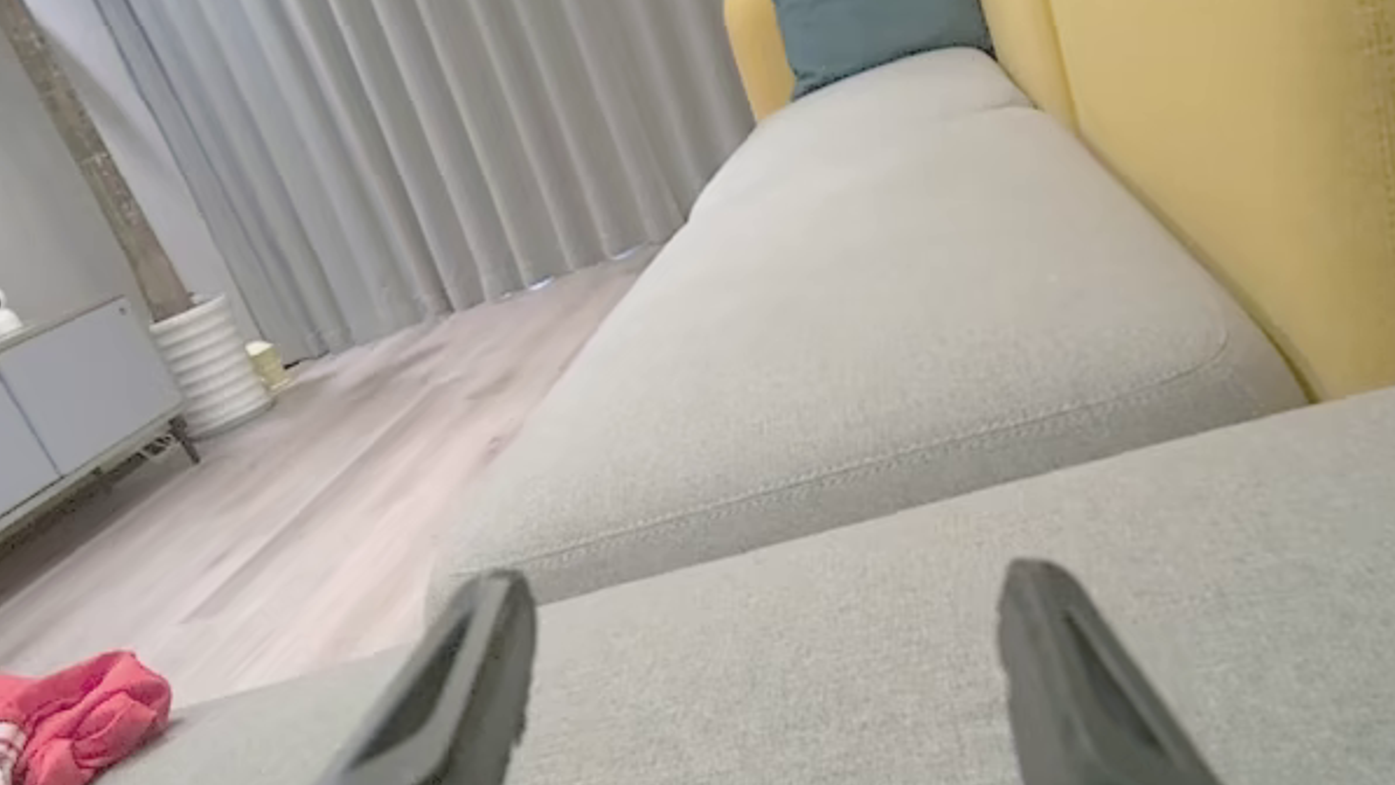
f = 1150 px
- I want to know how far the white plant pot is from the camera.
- 134 inches
